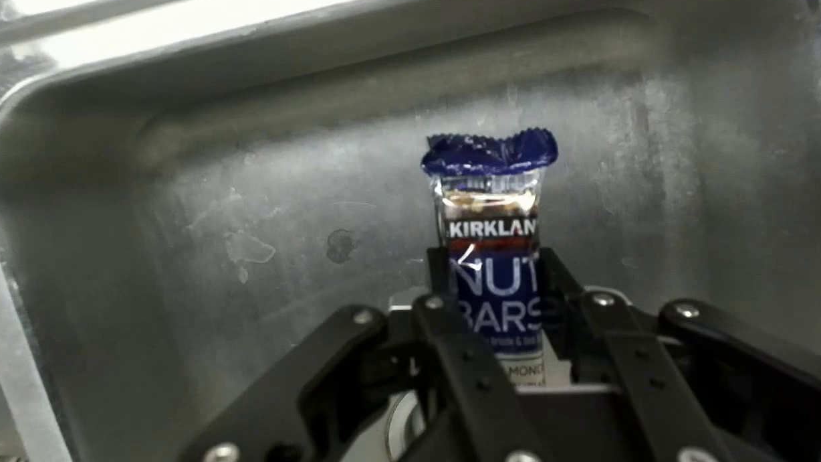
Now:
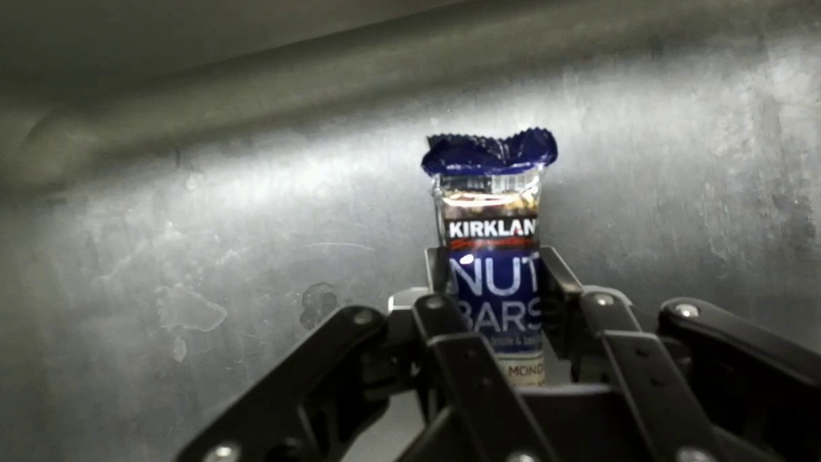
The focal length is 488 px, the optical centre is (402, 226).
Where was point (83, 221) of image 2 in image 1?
[173, 188]
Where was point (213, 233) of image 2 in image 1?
[264, 195]
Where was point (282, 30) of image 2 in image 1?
[316, 65]
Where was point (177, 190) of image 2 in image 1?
[237, 165]
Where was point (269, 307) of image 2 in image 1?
[305, 246]
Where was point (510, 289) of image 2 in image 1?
moved
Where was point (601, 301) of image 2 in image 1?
on the gripper
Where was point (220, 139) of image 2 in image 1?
[268, 130]
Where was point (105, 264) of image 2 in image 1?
[190, 218]
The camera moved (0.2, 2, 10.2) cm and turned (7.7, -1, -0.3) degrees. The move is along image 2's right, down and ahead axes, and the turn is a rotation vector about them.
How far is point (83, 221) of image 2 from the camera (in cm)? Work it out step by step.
Same point in image 1: (173, 188)
Lens distortion: small
With the camera's turn undone = (173, 188) rotated by (-7.7, 1, 0.3) degrees = (184, 253)
Disparity in x = 184 - 83 = 101 px
Pixels from centre = 184 - 402 = -218 px
Depth = (focal length · move right - pixels from centre · move ahead) / disparity = (488 · 0.2 - (-218) · 10.2) / 101 = (97.6 - (-2223.6)) / 101 = 2321.2 / 101 = 23.0 cm
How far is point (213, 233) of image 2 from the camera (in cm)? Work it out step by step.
Same point in image 1: (264, 195)
Lens distortion: small
With the camera's turn undone = (264, 195) rotated by (-7.7, 1, 0.3) degrees = (273, 260)
Disparity in x = 273 - 213 = 60 px
Pixels from centre = 273 - 402 = -129 px
Depth = (focal length · move right - pixels from centre · move ahead) / disparity = (488 · 0.2 - (-129) · 10.2) / 60 = (97.6 - (-1315.8)) / 60 = 1413.4 / 60 = 23.6 cm
